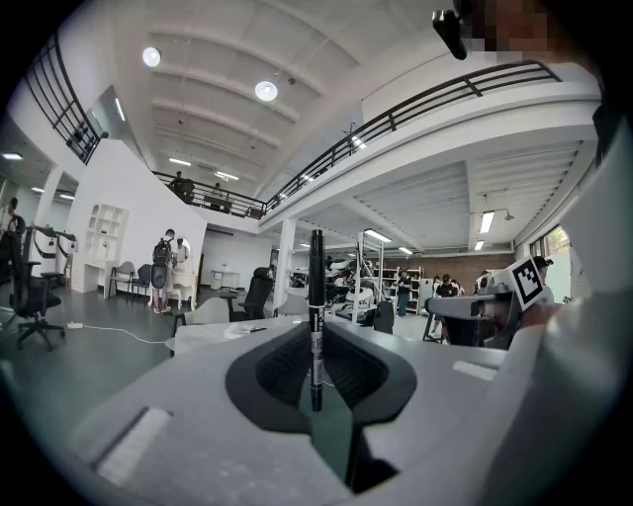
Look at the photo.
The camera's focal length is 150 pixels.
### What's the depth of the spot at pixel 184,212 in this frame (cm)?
The spot at pixel 184,212 lies at roughly 298.2 centimeters from the camera.

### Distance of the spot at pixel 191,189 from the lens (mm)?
Measured from the camera, the spot at pixel 191,189 is 4485 millimeters away.

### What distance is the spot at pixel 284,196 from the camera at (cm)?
The spot at pixel 284,196 is at a depth of 528.7 centimeters.

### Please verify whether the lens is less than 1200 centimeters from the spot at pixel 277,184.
Yes

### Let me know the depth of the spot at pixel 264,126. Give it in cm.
The range from the camera to the spot at pixel 264,126 is 492.3 centimeters.

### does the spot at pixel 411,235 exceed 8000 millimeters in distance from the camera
No

